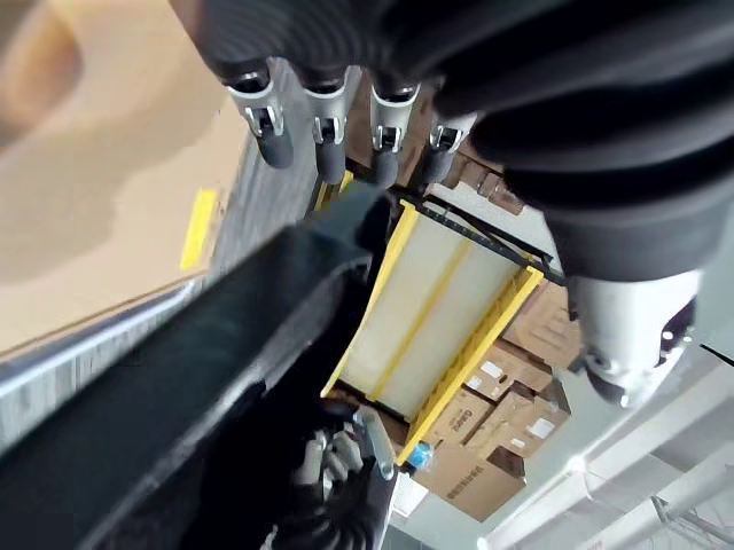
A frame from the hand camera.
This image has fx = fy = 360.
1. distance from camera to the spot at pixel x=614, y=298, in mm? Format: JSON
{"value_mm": 100}
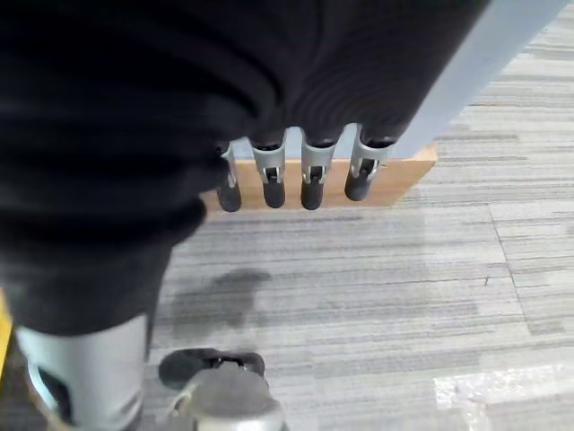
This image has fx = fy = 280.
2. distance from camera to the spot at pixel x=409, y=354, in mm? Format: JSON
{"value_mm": 560}
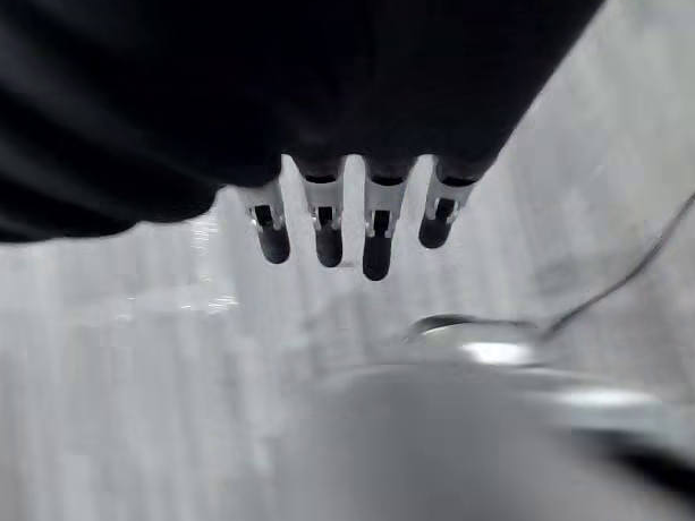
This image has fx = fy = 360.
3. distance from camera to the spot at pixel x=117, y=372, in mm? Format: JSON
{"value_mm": 702}
